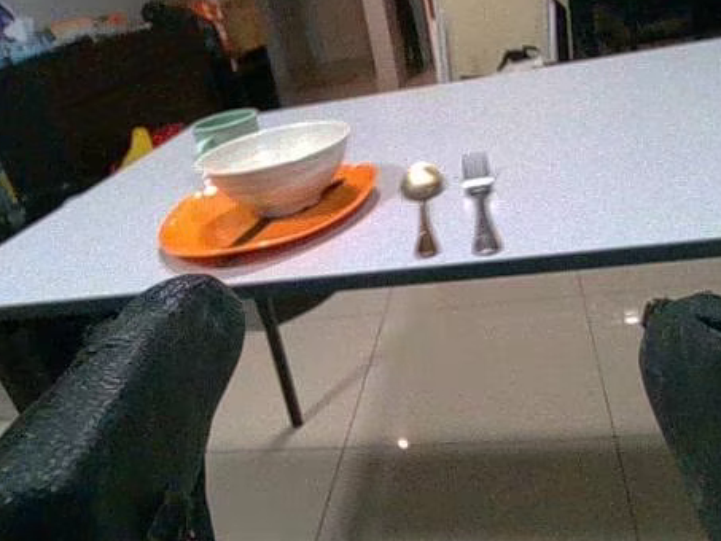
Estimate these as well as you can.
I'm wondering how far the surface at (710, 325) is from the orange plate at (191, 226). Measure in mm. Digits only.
580
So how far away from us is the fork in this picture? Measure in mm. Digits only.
569
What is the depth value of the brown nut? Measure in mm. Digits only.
no brown nut in this image
